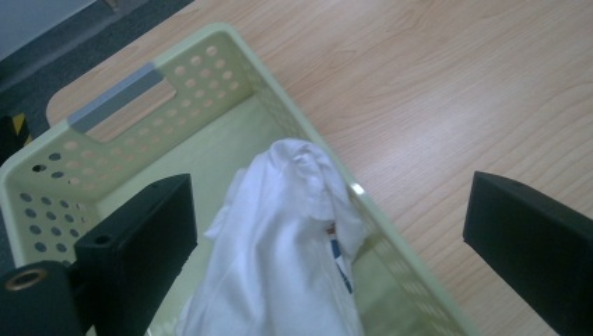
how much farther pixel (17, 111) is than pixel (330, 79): 891 millimeters
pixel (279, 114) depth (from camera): 246 millimeters
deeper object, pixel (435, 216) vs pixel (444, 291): pixel (435, 216)
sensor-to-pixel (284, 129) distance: 268 millimeters
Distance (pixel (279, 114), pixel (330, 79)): 83 millimeters
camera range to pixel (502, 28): 283 millimeters
